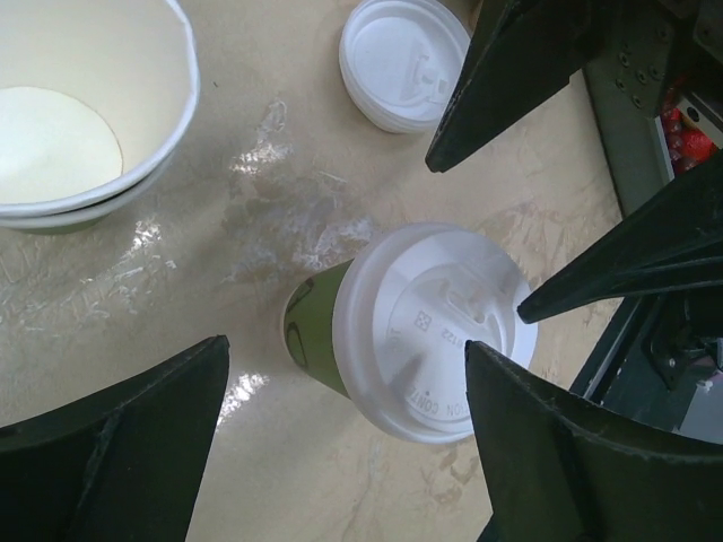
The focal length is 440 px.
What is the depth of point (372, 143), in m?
0.306
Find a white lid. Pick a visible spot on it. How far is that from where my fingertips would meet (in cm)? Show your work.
Where the fingertips would meet: pixel (344, 347), depth ≈ 14.8 cm
White lid: pixel (433, 287), depth ≈ 16.9 cm
Ahead = object depth - fingertip depth = 16.9 - 14.8 = 2.1 cm
Right of the fingertips ≈ 3.3 cm
Down from the fingertips ≈ -2.0 cm
Distance = √(ahead² + right² + down²) = √(2.1² + 3.3² + (-2.0)²) = 4.4 cm
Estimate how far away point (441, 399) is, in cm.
16.7
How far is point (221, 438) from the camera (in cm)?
24.0
